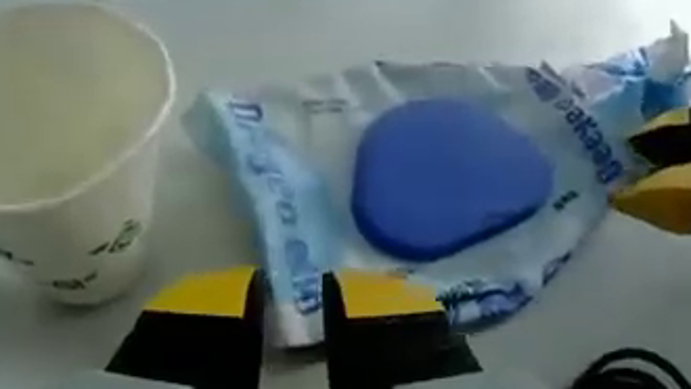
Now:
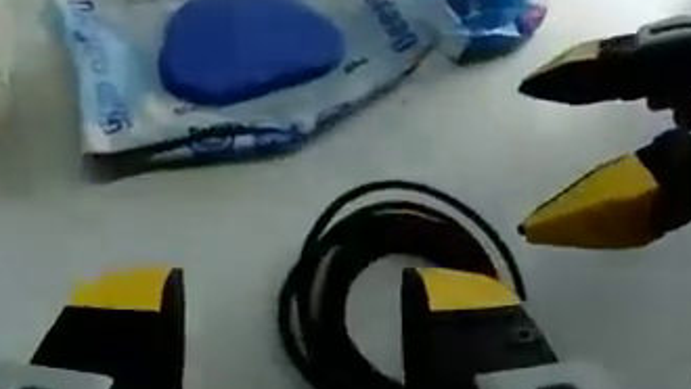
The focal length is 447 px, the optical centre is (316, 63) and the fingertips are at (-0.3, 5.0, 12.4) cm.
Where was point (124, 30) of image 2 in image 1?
[305, 152]
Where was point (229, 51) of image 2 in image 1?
[439, 188]
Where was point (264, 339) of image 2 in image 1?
out of view
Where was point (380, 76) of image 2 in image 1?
[590, 214]
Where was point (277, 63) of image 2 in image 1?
[490, 204]
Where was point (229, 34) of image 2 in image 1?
[436, 164]
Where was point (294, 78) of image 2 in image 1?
[507, 221]
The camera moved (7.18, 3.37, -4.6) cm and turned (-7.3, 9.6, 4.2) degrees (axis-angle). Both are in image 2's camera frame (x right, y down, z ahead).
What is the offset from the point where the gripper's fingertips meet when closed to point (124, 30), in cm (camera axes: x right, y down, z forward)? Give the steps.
Same point in image 1: (305, 152)
Lens distortion: too large to triangulate
Estimated depth ≈ 22.9 cm
Right of the camera ≈ -10.5 cm
Down from the camera ≈ -1.8 cm
Offset = (right, down, depth) − fingertips = (-10.5, -1.8, 22.9) − (-0.3, 5.0, 12.4) = (-10.2, -6.8, 10.5) cm
If I closed now, would that point be between the fingertips? no
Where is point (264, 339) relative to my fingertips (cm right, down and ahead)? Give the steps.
Same point in image 1: out of view, so can't triangulate
Estimated depth ≈ 15.5 cm
Right of the camera ≈ -2.1 cm
Down from the camera ≈ 11.2 cm
Offset = (right, down, depth) − fingertips = (-2.1, 11.2, 15.5) − (-0.3, 5.0, 12.4) = (-1.8, 6.2, 3.1) cm
If I closed now, would that point be between the fingertips? no
